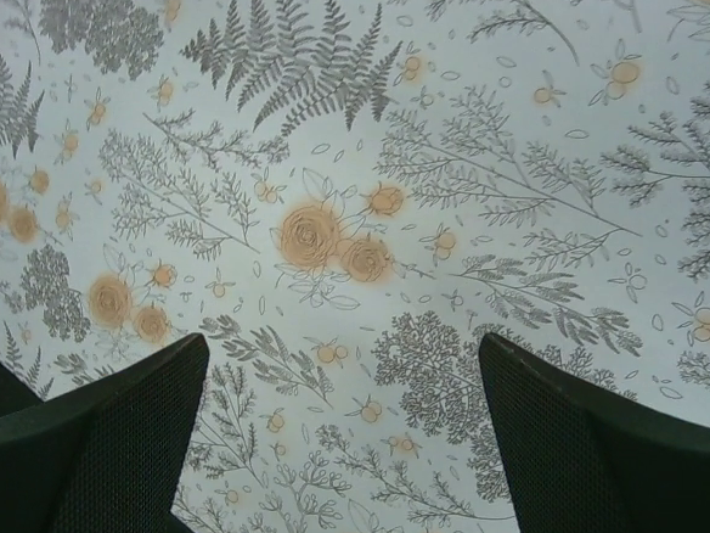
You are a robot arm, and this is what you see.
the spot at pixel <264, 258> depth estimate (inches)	13
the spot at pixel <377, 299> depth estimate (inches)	12
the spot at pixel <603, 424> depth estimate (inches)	3
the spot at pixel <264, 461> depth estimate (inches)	13
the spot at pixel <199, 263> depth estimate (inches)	13
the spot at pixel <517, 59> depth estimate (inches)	11
